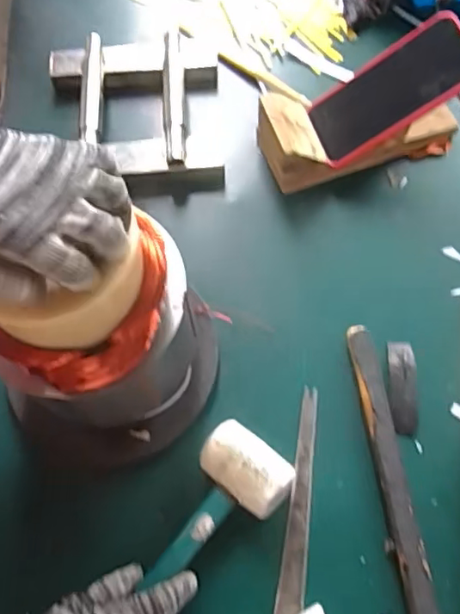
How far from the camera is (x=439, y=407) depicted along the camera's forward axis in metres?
0.51

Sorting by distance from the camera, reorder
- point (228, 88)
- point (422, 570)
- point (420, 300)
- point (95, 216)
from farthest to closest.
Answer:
point (228, 88), point (420, 300), point (422, 570), point (95, 216)

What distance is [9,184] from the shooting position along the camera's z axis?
290 millimetres

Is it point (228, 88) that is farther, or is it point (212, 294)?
point (228, 88)

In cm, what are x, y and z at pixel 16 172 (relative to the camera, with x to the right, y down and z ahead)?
(-11.4, -7.2, 29.4)

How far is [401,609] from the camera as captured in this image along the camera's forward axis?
44.7cm

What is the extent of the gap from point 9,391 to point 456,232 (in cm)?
46.6

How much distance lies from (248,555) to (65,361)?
0.23m

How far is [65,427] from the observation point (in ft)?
1.66

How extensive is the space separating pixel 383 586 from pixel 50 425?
0.31 meters

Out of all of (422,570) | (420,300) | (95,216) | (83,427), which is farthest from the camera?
(420,300)

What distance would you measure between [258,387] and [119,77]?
391 millimetres

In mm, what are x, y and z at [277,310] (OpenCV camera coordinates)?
(45, 3, 547)

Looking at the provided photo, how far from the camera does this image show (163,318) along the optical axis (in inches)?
15.73

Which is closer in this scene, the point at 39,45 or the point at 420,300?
the point at 420,300

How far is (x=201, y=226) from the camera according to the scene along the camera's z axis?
59.6 cm

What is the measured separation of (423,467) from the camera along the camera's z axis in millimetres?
496

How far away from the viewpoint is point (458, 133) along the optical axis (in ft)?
2.06

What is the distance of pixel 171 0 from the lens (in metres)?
0.70

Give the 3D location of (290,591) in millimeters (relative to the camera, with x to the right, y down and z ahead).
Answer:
(47, 223, 457)

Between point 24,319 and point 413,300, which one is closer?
point 24,319

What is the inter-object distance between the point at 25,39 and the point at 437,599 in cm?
76.9

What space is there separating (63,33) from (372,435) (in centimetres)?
60.2
